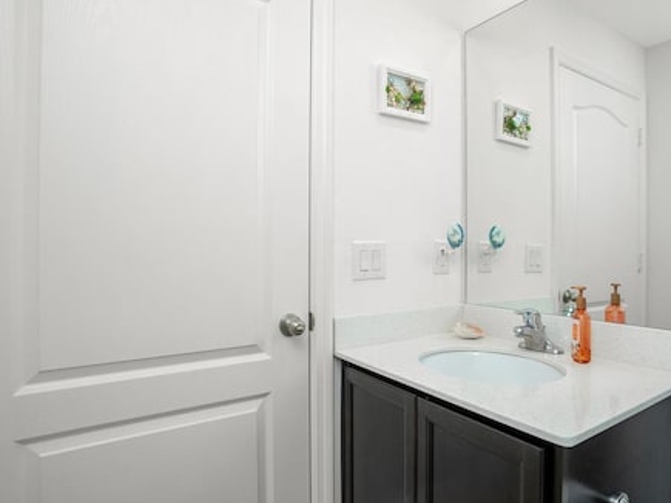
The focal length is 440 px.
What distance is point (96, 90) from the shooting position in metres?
1.17

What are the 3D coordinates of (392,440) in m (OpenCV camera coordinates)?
(0.17, 0.53, 1.24)

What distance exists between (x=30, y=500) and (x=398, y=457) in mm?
875

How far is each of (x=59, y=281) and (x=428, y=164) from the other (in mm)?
1209

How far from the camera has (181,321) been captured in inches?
50.0

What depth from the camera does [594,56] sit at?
1.36m

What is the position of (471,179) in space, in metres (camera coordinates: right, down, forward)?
(0.56, -0.29, 1.76)

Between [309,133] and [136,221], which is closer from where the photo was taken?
[136,221]

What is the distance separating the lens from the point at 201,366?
1.30 m

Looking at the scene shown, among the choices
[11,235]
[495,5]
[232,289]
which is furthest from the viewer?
[495,5]

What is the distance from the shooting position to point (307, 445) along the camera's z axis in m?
1.45

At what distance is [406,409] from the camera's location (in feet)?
3.86

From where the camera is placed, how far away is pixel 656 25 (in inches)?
45.6

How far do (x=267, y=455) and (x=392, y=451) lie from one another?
0.40 m

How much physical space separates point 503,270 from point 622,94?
0.73m

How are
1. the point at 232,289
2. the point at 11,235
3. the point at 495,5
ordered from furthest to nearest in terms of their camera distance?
the point at 495,5 > the point at 232,289 > the point at 11,235

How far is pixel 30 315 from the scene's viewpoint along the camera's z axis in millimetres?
1128

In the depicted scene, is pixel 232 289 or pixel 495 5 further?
pixel 495 5

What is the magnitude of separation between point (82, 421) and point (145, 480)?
0.23m

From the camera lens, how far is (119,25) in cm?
119

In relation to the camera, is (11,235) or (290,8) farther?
(290,8)

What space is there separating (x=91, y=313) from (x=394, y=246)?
926 millimetres

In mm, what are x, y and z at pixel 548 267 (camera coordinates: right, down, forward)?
(773, 59, 1518)
